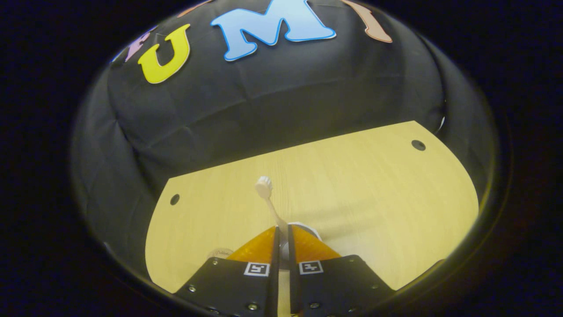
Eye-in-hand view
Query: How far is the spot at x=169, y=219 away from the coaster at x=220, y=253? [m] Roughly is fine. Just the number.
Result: 0.21
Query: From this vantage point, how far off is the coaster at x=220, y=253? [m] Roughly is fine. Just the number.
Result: 0.22
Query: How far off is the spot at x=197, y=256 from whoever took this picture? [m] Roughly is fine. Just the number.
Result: 0.21
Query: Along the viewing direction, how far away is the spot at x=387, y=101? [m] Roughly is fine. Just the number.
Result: 0.33
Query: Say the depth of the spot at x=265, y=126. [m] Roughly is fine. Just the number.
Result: 0.44
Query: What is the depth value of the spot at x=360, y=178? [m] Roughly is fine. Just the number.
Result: 0.28
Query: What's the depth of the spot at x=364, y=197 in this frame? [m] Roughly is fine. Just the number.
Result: 0.24
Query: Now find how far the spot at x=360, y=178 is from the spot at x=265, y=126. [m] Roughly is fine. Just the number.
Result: 0.32
